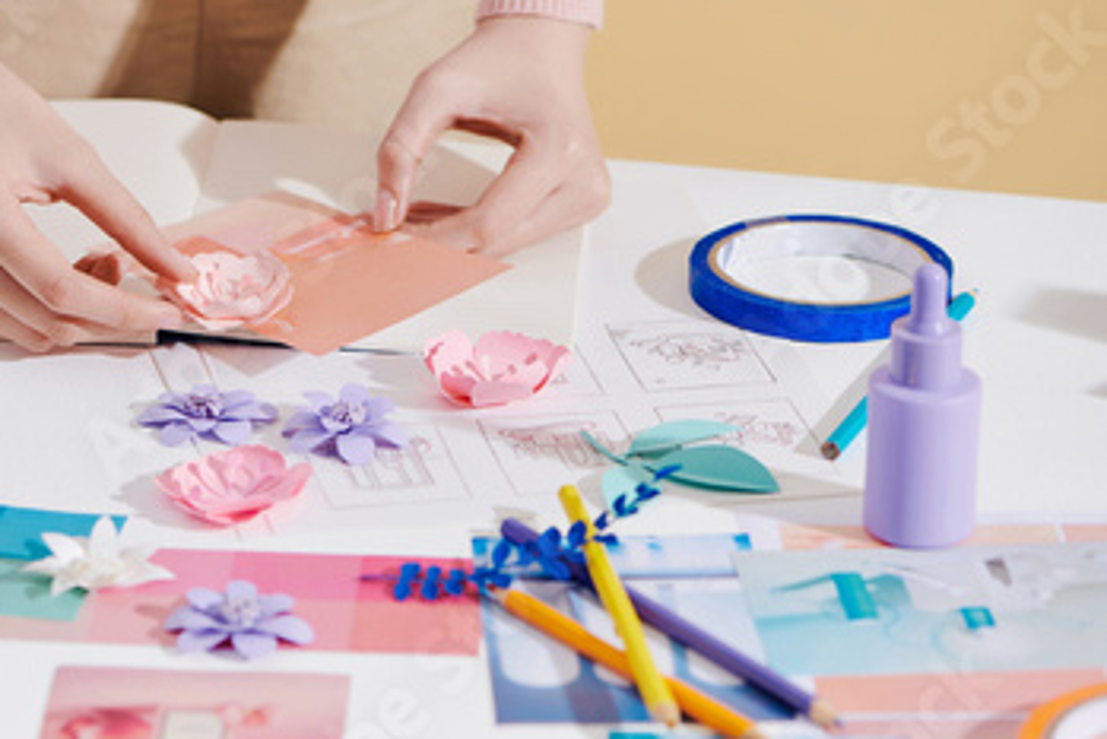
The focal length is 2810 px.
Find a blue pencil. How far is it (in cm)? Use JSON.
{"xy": [699, 639], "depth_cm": 99.4}
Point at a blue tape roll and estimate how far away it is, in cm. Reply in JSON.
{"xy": [807, 242], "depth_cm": 127.2}
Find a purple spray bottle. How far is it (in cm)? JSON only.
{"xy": [924, 426], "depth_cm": 102.7}
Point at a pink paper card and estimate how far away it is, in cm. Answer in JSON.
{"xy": [274, 575], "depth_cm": 104.1}
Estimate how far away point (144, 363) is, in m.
1.199
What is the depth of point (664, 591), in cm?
102.9
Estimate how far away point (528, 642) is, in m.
1.004
